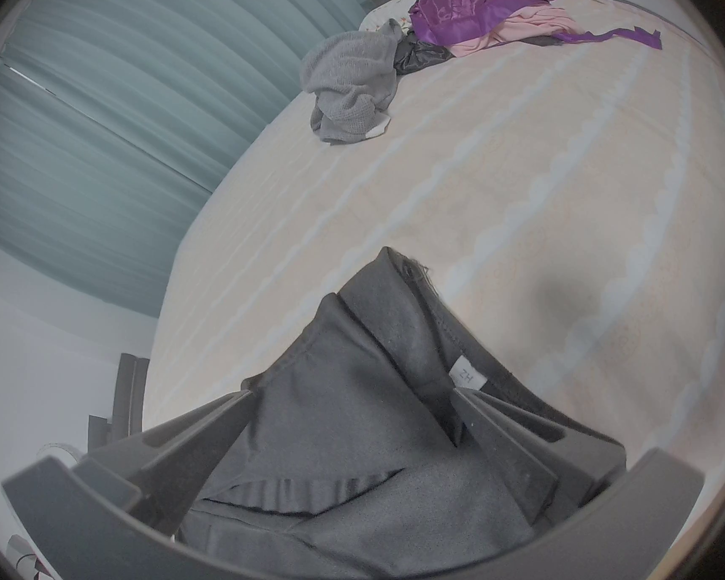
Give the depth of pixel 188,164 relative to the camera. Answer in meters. 0.988 meters
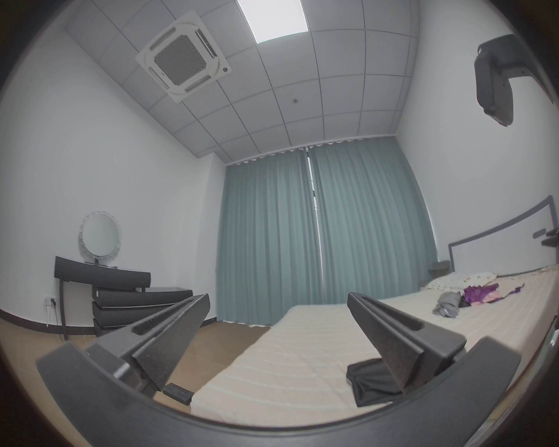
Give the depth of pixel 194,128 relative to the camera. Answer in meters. 1.985 meters
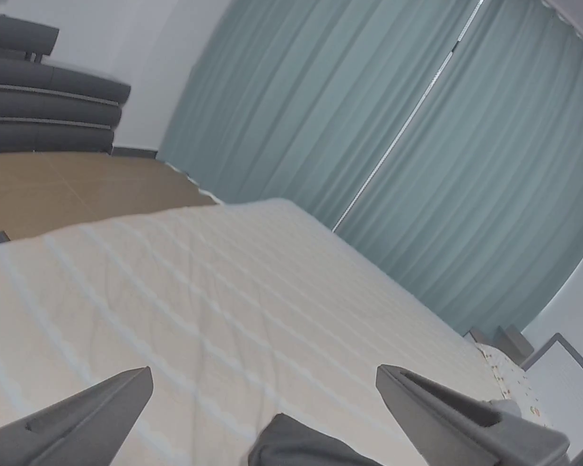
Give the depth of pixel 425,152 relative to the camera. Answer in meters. 1.427 meters
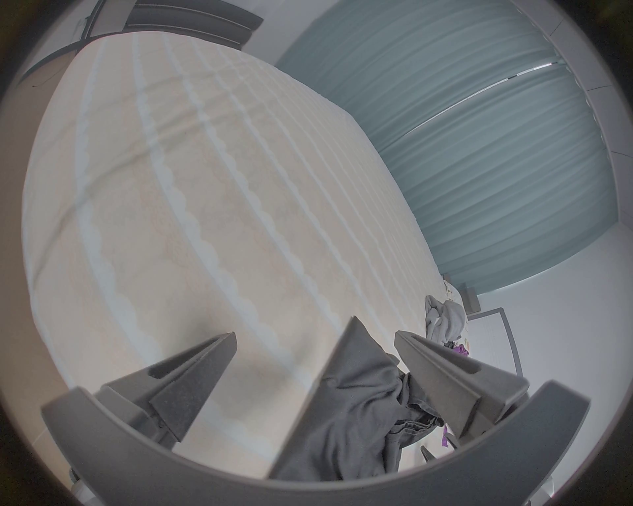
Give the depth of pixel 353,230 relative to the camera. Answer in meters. 0.320 meters
